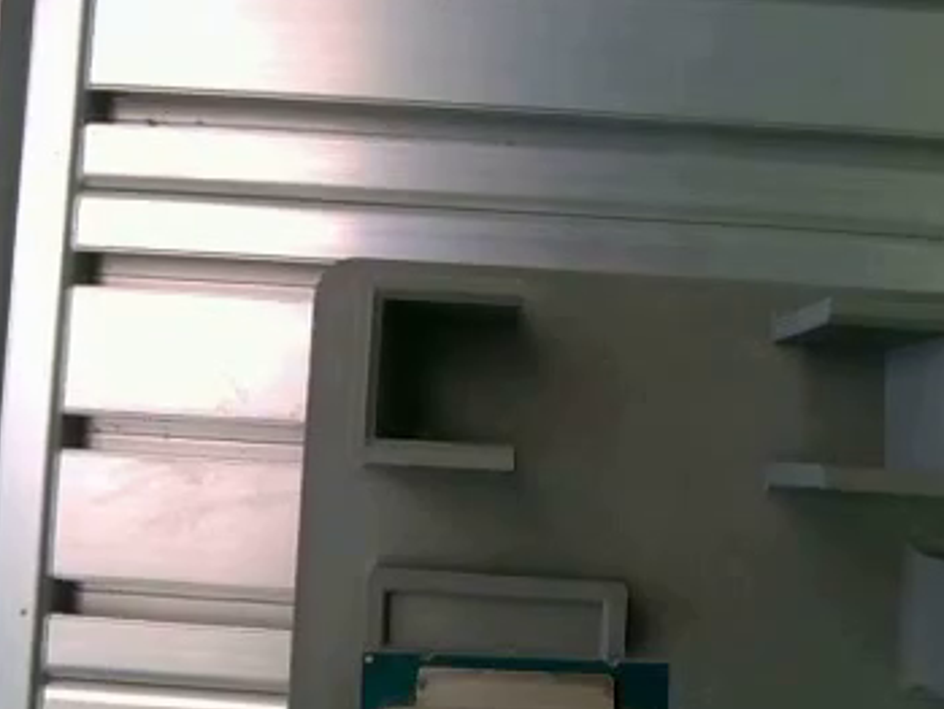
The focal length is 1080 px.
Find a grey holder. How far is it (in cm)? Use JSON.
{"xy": [923, 353], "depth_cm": 23.0}
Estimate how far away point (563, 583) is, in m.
0.24
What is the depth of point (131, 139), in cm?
26.4
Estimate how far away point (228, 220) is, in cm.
26.3
